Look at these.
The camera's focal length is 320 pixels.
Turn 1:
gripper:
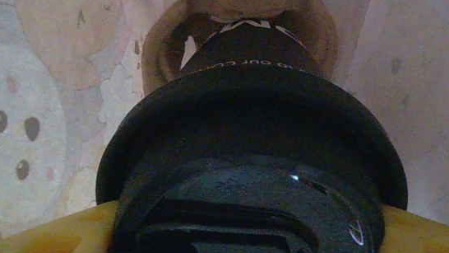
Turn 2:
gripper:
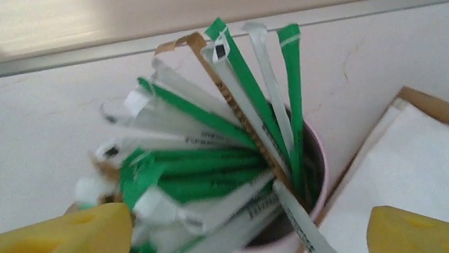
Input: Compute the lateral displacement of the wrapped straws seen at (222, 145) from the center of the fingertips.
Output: 0.8 in to the left.
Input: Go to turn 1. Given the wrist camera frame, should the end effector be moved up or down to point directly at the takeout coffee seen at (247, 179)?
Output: Up.
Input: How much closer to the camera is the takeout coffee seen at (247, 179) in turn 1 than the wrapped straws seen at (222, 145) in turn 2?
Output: 6.8 in.
